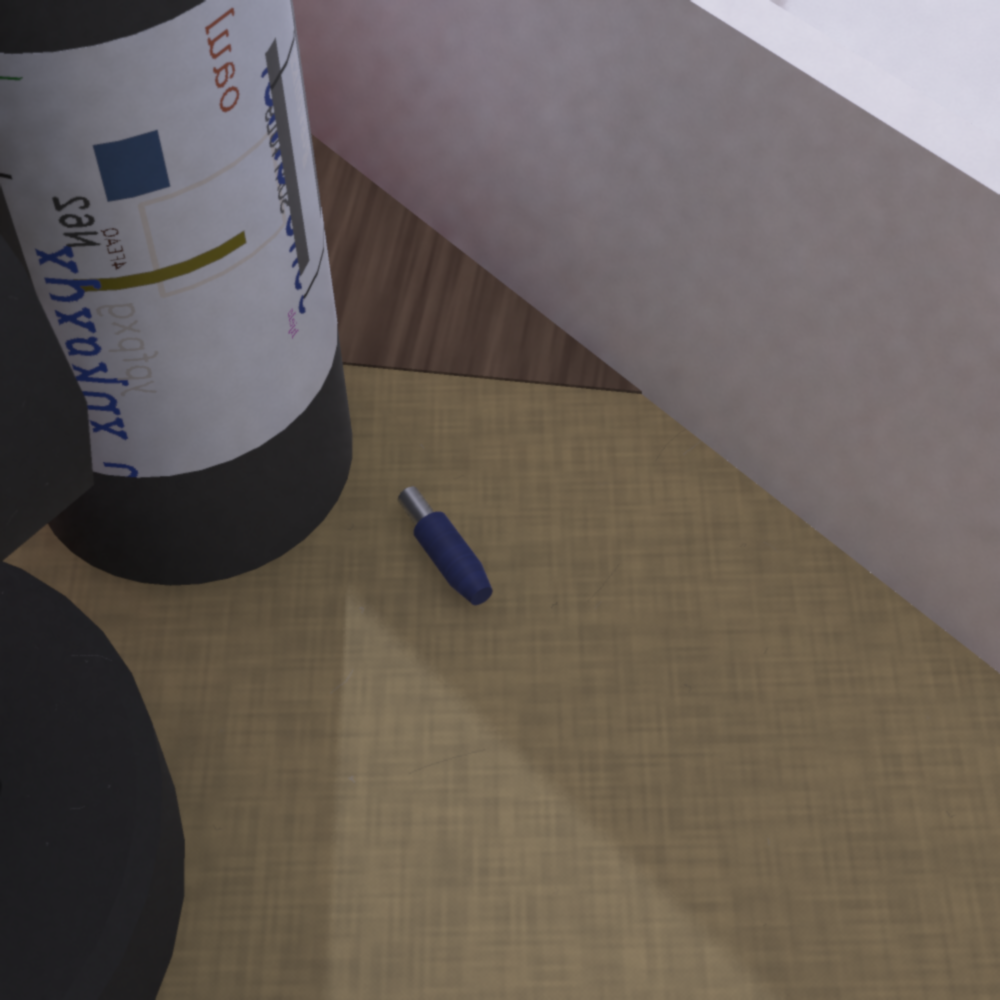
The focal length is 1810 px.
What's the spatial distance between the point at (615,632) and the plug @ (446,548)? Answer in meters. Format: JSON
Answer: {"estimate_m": 0.042}
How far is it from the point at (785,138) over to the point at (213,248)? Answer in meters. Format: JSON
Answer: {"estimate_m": 0.110}
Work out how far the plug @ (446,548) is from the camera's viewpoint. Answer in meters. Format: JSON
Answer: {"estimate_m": 0.404}
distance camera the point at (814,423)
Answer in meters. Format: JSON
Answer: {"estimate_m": 0.391}
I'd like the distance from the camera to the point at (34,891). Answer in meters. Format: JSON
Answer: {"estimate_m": 0.327}
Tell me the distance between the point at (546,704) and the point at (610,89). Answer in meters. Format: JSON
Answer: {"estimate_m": 0.131}
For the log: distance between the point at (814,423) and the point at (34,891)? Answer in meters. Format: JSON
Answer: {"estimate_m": 0.187}
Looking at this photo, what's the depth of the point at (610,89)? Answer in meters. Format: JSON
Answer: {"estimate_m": 0.379}
